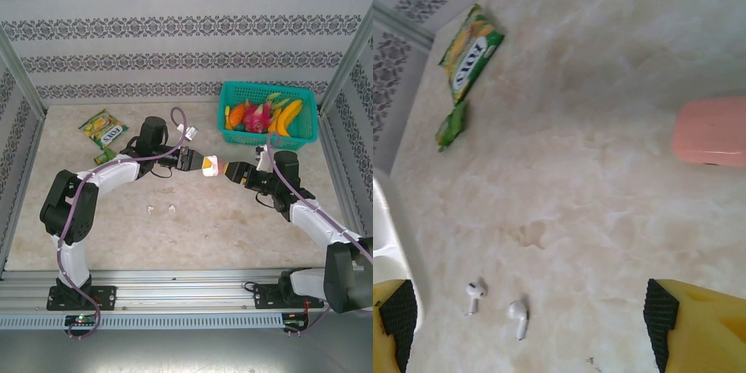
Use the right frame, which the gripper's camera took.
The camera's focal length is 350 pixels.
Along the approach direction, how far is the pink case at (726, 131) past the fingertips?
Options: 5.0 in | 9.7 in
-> 5.0 in
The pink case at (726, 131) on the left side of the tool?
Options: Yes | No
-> No
